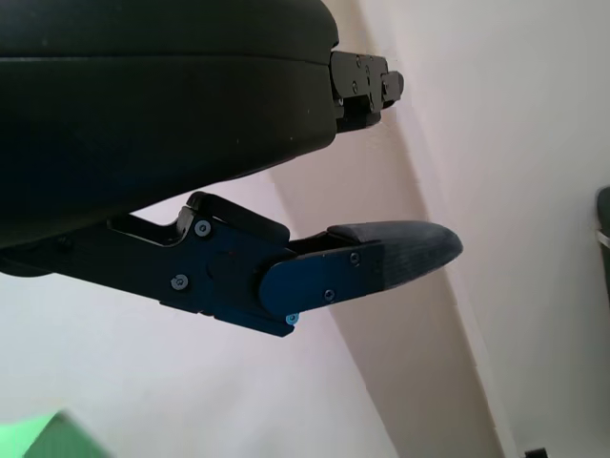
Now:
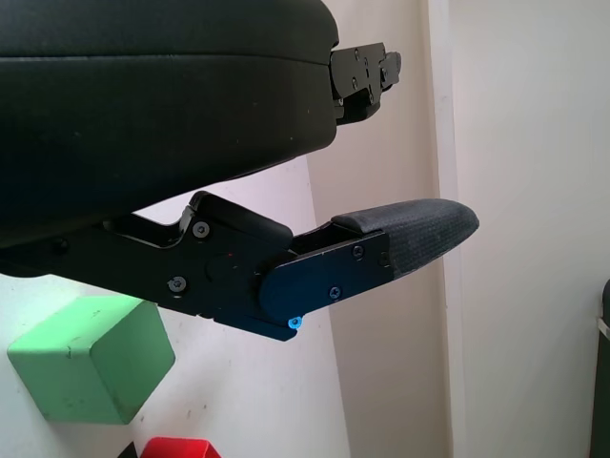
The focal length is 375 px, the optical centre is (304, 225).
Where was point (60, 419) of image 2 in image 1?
out of view
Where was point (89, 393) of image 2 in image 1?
out of view
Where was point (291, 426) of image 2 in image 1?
[316, 427]
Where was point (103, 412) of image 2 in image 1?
out of view
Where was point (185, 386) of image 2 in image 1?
[177, 445]
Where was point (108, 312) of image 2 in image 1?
[17, 438]
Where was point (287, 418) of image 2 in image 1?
[310, 421]
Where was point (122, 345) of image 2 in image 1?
out of view
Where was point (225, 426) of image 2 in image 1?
out of view
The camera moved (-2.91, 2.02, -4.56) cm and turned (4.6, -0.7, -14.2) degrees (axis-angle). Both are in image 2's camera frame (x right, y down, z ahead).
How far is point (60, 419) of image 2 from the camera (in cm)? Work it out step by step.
Same point in image 1: out of view, so can't triangulate
Estimated depth ≈ 17.9 cm
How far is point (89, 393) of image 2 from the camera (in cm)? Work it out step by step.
Same point in image 1: out of view, so can't triangulate
Estimated depth ≈ 16.6 cm
